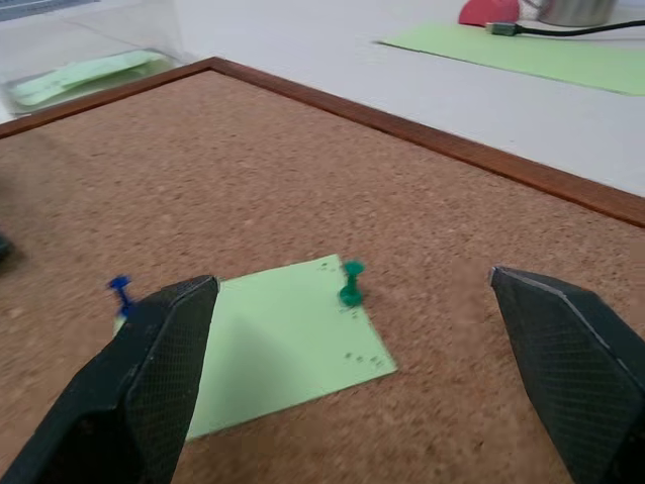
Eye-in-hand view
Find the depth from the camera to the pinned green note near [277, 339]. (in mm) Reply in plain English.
The distance between the lens and the pinned green note near [277, 339] is 119 millimeters.
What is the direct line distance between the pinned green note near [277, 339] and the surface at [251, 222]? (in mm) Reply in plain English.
Straight-line distance, the pinned green note near [277, 339] to the surface at [251, 222]: 59 millimeters.
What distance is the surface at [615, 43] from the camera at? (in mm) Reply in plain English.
Judging by eye, the surface at [615, 43] is 346 millimeters from the camera.
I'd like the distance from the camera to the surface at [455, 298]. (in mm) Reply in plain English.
Looking through the camera, the surface at [455, 298] is about 128 millimeters away.
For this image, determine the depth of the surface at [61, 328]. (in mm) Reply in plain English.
From the lens, the surface at [61, 328] is about 125 millimeters away.
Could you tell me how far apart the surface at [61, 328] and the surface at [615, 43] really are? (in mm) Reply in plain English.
Going straight from the surface at [61, 328] to the surface at [615, 43] covers 453 millimeters.
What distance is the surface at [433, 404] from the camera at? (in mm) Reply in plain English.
Seen from the camera, the surface at [433, 404] lies at a depth of 102 millimeters.
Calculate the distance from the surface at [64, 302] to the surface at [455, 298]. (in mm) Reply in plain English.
The surface at [64, 302] and the surface at [455, 298] are 132 millimeters apart.
